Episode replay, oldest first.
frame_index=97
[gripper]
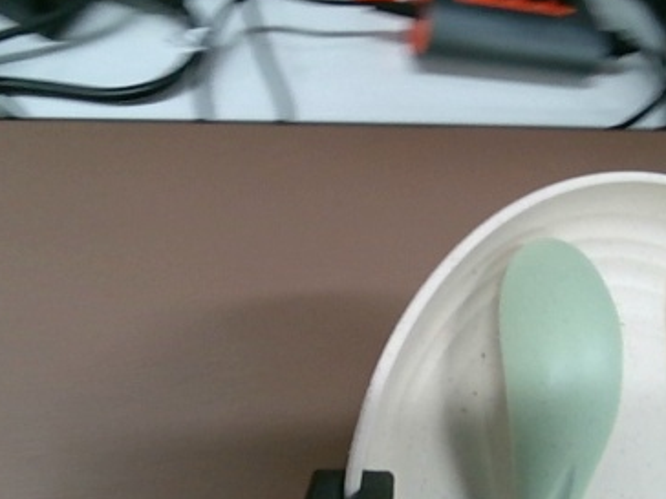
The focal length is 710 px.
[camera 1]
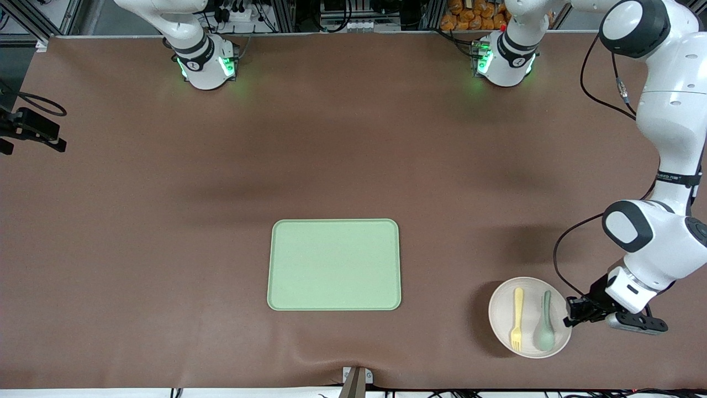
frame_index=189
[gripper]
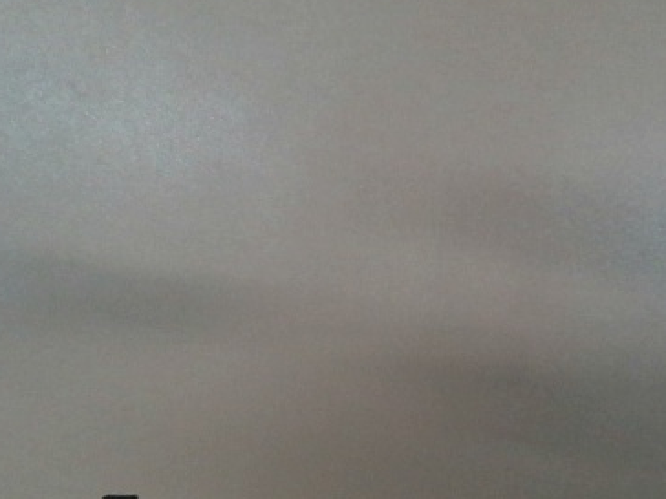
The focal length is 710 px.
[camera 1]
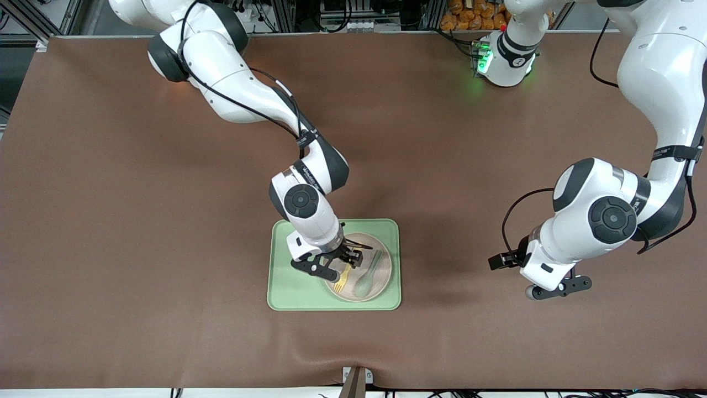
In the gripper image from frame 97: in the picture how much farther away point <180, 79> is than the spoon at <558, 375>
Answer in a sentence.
It's 15.5 cm farther away.
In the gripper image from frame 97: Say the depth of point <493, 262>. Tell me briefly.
Estimated at 17.2 cm.
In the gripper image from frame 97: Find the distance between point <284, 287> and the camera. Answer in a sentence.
It's about 28.4 cm away.
